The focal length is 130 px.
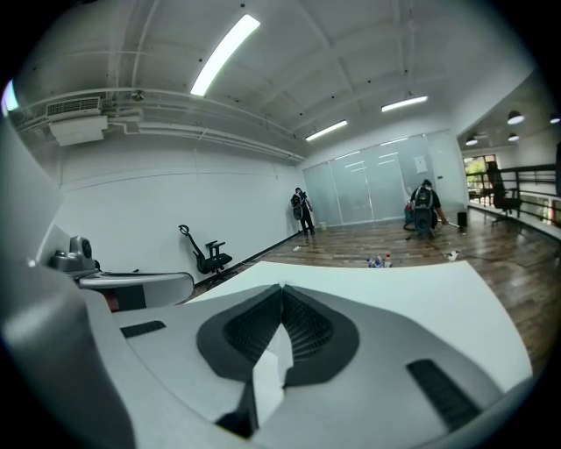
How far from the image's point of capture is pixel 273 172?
3.880 meters

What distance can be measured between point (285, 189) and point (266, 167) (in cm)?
93.5

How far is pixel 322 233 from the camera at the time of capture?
3.774 m

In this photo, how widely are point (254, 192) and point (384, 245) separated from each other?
3.038 meters

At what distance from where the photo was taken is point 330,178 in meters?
4.208

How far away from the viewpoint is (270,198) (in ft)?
11.969

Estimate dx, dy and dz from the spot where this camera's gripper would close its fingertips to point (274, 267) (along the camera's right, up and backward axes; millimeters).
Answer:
(-26, -156, -486)

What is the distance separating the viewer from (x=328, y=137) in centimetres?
392.9

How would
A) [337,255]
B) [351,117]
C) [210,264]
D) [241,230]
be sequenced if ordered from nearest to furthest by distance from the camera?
[210,264] → [337,255] → [241,230] → [351,117]

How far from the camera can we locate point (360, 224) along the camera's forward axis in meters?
3.643

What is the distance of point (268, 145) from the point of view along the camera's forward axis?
305.8 cm

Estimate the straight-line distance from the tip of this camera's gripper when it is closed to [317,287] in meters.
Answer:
0.325

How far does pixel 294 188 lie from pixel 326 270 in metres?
4.331

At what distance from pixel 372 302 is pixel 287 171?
15.119 feet

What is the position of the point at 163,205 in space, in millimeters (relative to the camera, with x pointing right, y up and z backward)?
(-1975, 286, -1761)

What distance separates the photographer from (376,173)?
129.54 inches

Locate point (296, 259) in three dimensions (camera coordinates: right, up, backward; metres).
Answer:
(0.280, -0.687, -2.434)

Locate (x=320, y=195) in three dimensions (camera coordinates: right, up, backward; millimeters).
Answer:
(1374, 957, -4565)

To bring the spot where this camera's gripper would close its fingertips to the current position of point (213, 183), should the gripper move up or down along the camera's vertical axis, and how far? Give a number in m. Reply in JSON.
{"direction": "up", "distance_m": 0.856}

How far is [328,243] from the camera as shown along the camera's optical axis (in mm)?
2846

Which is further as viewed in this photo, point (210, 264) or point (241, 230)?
point (241, 230)

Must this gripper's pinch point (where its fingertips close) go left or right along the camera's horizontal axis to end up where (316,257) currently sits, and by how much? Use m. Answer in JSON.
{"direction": "right", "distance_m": 0.637}

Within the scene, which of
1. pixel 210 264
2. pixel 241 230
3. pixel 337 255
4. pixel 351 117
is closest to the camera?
pixel 210 264

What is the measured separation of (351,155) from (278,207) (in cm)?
285.3

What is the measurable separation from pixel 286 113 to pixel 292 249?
12.260 ft

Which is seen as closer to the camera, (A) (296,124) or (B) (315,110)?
(B) (315,110)
